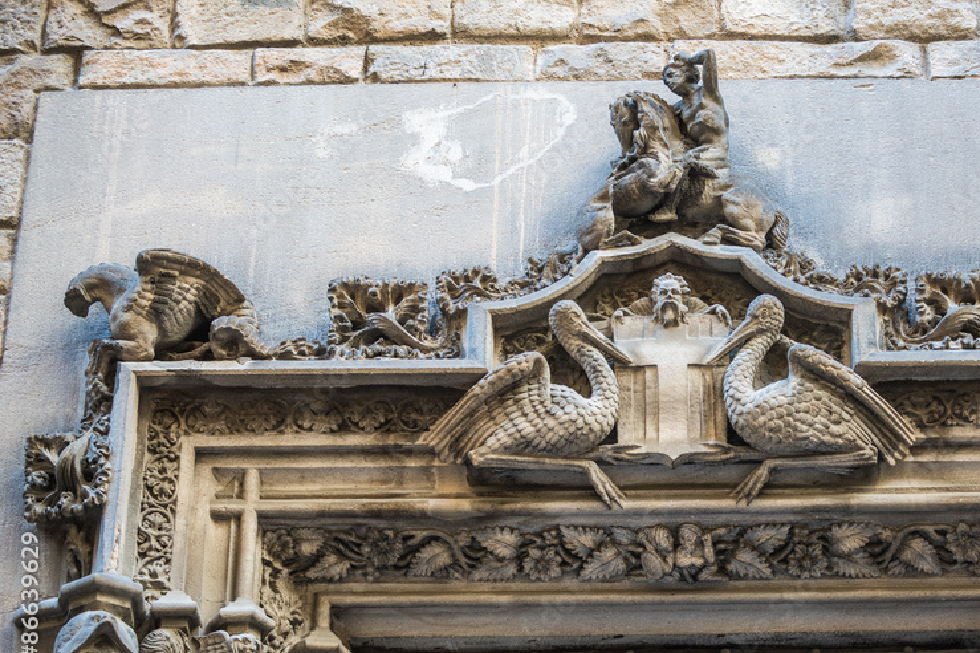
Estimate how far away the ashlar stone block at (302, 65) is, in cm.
658.6
